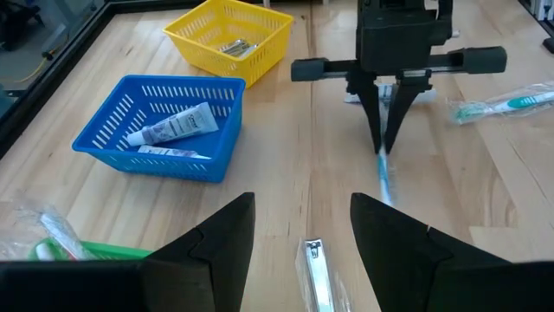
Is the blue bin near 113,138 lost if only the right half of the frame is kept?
yes

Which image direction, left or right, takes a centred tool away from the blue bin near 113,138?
right

